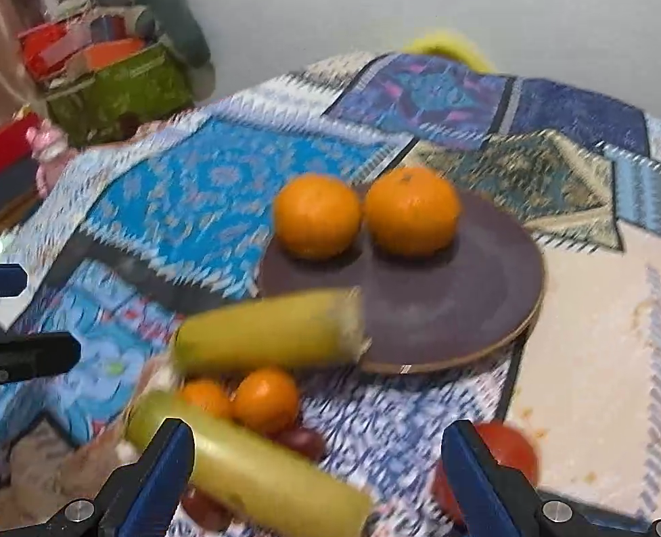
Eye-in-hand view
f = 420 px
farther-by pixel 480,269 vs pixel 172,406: 11.4 cm
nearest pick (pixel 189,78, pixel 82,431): pixel 82,431
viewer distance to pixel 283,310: 20.3 cm
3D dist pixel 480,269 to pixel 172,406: 21.1 cm
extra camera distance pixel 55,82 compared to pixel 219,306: 94.4 cm
